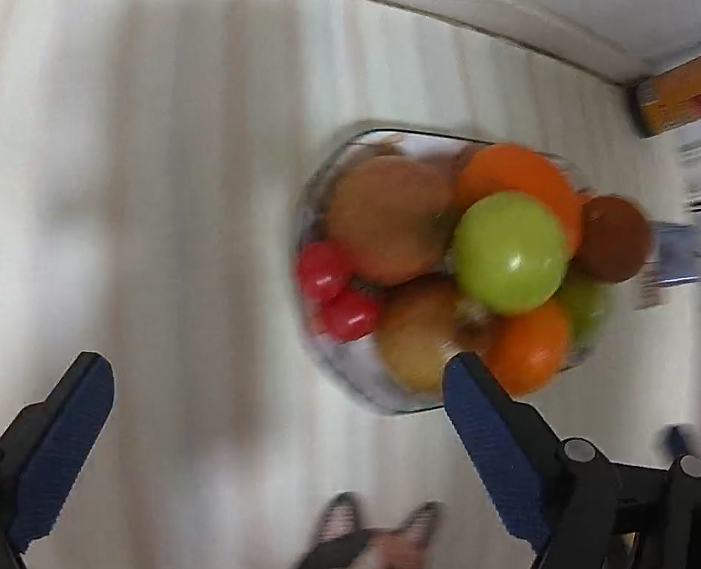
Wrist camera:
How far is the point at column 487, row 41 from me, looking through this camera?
13.2 inches.
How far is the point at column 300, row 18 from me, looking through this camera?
10.1 inches.
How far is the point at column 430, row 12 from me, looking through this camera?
12.1 inches.
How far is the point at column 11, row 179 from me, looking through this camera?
7.0 inches.
